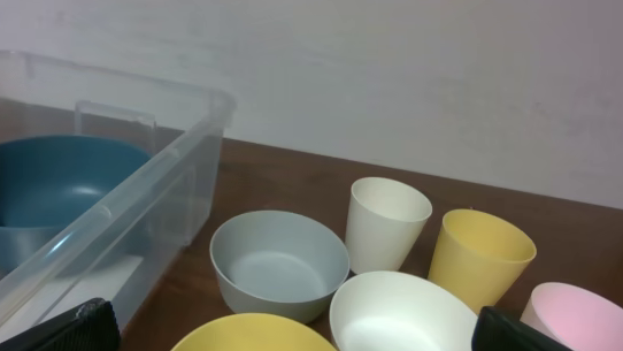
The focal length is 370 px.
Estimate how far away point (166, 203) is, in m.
0.28
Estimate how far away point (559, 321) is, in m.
0.28
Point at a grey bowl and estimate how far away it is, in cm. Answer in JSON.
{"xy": [278, 254], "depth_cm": 38.0}
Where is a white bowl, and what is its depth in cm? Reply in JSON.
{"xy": [404, 325], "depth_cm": 31.9}
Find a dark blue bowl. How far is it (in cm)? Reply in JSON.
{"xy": [10, 193], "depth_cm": 34.9}
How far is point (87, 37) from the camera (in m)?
0.56
